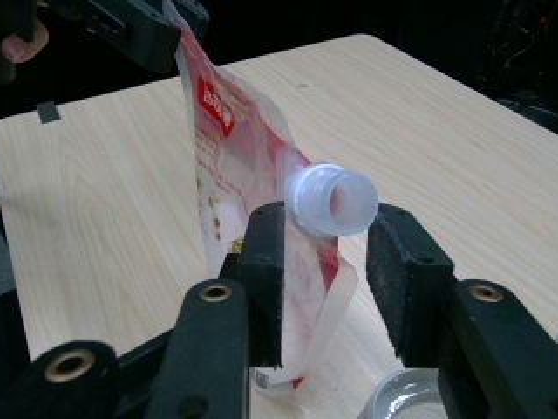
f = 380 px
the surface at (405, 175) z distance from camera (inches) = 16.0
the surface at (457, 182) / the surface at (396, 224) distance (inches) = 13.9
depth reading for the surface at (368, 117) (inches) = 19.0
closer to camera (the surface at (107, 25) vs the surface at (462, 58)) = surface at (107, 25)
